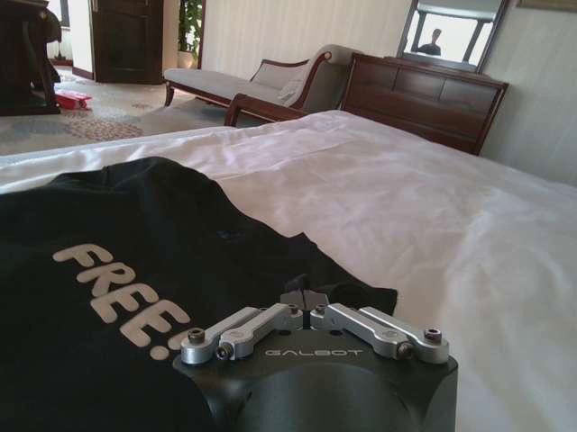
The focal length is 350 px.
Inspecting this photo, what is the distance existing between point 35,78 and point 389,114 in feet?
9.453

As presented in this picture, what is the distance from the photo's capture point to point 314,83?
2860mm

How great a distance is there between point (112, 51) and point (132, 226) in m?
4.710

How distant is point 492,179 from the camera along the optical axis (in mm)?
988

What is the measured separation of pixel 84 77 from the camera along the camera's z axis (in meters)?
4.267

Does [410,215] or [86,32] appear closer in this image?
[410,215]

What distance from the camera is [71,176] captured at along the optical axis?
19.96 inches

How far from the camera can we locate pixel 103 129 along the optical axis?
2.751 meters

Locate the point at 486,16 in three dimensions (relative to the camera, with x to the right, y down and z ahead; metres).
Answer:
(1.529, -1.532, 2.648)

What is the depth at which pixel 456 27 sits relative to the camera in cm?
277.2

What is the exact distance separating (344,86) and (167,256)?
10.389 ft

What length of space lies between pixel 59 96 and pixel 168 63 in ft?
7.271

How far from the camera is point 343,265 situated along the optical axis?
0.462m

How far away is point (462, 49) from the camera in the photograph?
9.181ft

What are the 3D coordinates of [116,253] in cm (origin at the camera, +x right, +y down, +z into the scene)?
(-18.2, 3.8, 38.0)

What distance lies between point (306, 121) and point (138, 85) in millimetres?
3932

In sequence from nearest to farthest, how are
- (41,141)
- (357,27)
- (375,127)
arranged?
1. (375,127)
2. (41,141)
3. (357,27)

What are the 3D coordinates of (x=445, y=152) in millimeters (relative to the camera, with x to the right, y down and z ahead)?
(524, -214, 1142)

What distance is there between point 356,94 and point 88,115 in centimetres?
226.9

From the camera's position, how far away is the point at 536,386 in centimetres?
33.7

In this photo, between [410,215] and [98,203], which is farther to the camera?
[410,215]

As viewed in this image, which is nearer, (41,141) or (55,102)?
(41,141)

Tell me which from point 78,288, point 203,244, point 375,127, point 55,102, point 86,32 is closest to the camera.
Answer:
point 78,288
